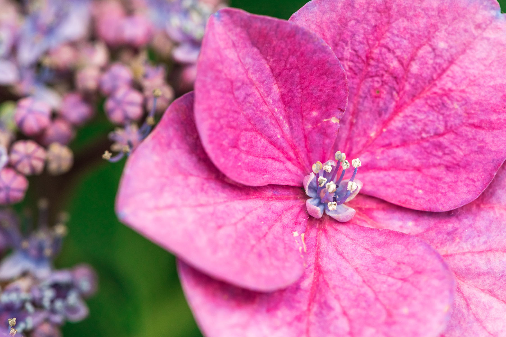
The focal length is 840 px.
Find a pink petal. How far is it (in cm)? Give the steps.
Position in the image: (210, 208)
Endpoints: (133, 152), (300, 275)
Size in the image = √((300 - 133)² + (275 - 152)²) = 207 px
Actual size ≈ 2.0 cm
Distance from the camera = focal length · actual size / size in the image = 840 · 2.0 / 207 = 8.1 cm
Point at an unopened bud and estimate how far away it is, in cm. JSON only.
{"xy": [59, 158], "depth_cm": 10.2}
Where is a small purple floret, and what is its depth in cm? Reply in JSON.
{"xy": [124, 105], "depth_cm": 10.1}
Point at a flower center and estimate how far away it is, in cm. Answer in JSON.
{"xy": [332, 188], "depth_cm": 8.7}
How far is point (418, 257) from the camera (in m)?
0.083
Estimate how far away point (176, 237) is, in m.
0.076
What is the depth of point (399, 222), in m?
0.090
